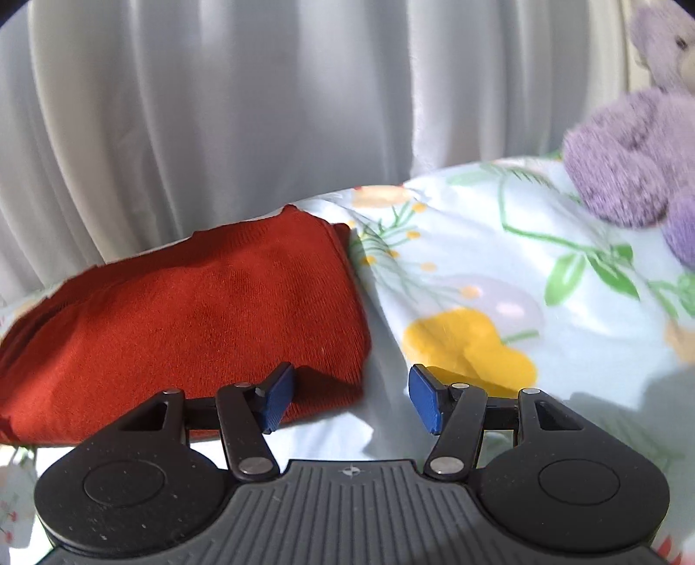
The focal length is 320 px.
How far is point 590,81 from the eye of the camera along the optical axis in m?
0.304

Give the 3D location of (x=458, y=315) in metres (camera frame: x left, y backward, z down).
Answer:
(-0.064, -0.190, 0.009)

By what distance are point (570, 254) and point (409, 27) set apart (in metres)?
0.308

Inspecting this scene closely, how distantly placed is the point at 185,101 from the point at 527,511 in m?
0.434

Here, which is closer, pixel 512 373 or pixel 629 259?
pixel 512 373

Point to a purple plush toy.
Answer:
(630, 165)

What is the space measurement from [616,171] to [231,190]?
1.410 feet

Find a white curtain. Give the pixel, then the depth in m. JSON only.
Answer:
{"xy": [217, 109], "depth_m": 0.312}

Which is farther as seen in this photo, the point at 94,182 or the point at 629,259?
the point at 94,182

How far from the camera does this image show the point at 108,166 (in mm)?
313

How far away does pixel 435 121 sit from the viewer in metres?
0.358

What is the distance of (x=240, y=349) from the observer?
0.183m

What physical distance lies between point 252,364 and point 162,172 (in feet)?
1.073

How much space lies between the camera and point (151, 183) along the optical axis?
34.9 centimetres

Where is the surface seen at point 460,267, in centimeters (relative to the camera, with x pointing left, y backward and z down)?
(-7.7, -22.4, -2.4)

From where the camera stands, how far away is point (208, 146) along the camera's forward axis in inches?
13.39

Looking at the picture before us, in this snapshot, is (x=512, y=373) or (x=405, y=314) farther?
(x=405, y=314)

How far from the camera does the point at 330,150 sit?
1.235 feet

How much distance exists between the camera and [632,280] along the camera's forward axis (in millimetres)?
161
